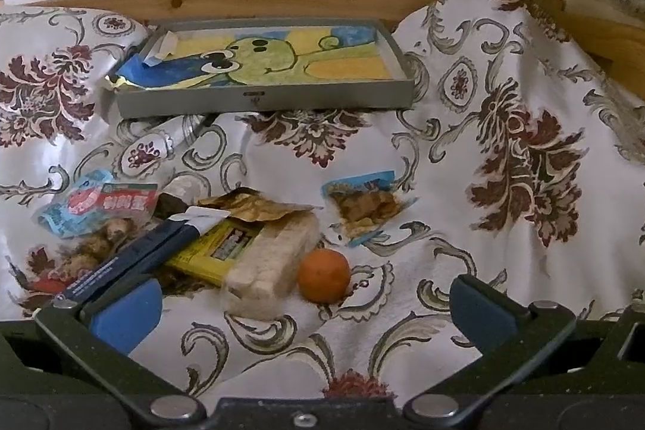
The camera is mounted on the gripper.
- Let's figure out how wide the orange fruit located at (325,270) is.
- 3.5 cm
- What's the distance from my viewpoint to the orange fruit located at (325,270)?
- 29.5 cm
